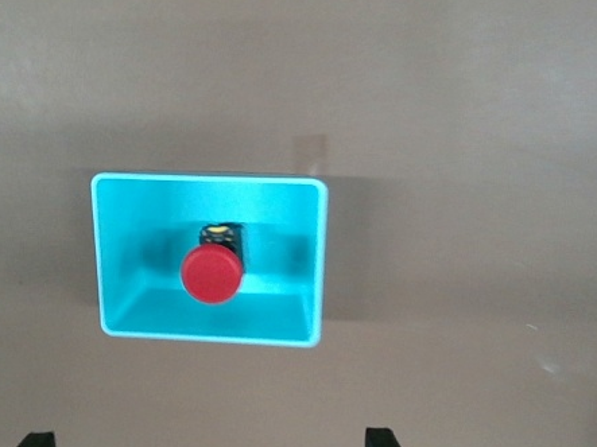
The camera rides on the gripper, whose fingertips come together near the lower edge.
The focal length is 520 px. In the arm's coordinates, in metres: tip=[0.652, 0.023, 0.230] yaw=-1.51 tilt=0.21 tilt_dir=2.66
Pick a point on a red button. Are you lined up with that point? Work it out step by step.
Red button: pixel (213, 273)
Where the gripper would land: (267, 243)
Offset right in the picture ≈ -0.028 m
Offset up in the picture ≈ 0.001 m
Picture right, in the arm's axes = (cos(yaw), sin(yaw)) = (cos(-1.51), sin(-1.51)) = (0.061, -0.998)
Picture up, in the arm's axes = (-sin(yaw), cos(yaw)) = (0.998, 0.061)
Move = offset right · picture right + offset up · picture up = -0.028 · (0.061, -0.998) + 0.001 · (0.998, 0.061) = (-0.001, 0.028) m
Target = tip + move = (0.652, 0.023) + (-0.001, 0.028) = (0.651, 0.051) m
Length of the move = √((-0.001)² + 0.028²) = 0.028 m
Lined up (within 0.02 m)? 0.028 ≥ 0.02, so no
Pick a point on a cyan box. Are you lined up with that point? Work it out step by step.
Cyan box: pixel (121, 255)
Where the gripper would land: (267, 243)
Offset right in the picture ≈ -0.099 m
Offset up in the picture ≈ 0.001 m
Picture right, in the arm's axes = (cos(yaw), sin(yaw)) = (cos(-1.51), sin(-1.51)) = (0.061, -0.998)
Picture up, in the arm's axes = (-sin(yaw), cos(yaw)) = (0.998, 0.061)
Move = offset right · picture right + offset up · picture up = -0.099 · (0.061, -0.998) + 0.001 · (0.998, 0.061) = (-0.005, 0.099) m
Target = tip + move = (0.652, 0.023) + (-0.005, 0.099) = (0.647, 0.122) m
Length of the move = √((-0.005)² + 0.099²) = 0.099 m
Lined up (within 0.02 m)? 0.099 ≥ 0.02, so no
